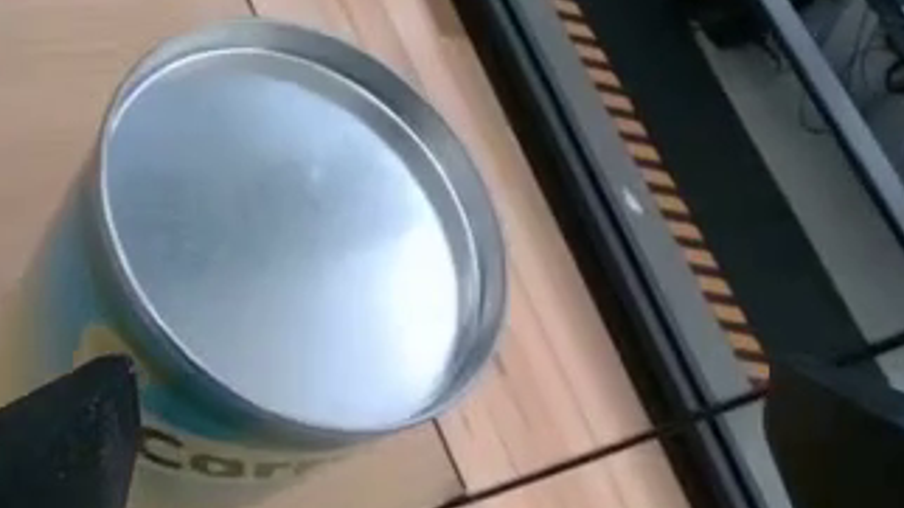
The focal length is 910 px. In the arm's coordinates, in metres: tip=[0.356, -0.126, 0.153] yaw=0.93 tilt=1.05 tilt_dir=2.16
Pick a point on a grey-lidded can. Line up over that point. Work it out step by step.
Grey-lidded can: pixel (270, 256)
Going straight down, the gripper lands at: (378, 445)
Gap right in the picture ≈ -0.019 m
Gap up in the picture ≈ 0.025 m
Picture right, in the arm's axes = (cos(yaw), sin(yaw)) = (cos(0.93), sin(0.93)) = (0.598, 0.802)
Picture up, in the arm's axes = (-sin(yaw), cos(yaw)) = (-0.802, 0.598)
Move = gap right · picture right + gap up · picture up = -0.019 · (0.598, 0.802) + 0.025 · (-0.802, 0.598) = (-0.031, 0.000) m
Target = tip + move = (0.356, -0.126) + (-0.031, 0.000) = (0.325, -0.126) m
Length of the move = √((-0.031)² + 0.000²) = 0.031 m
Already lined up (within 0.02 m)? 0.031 ≥ 0.02, so no
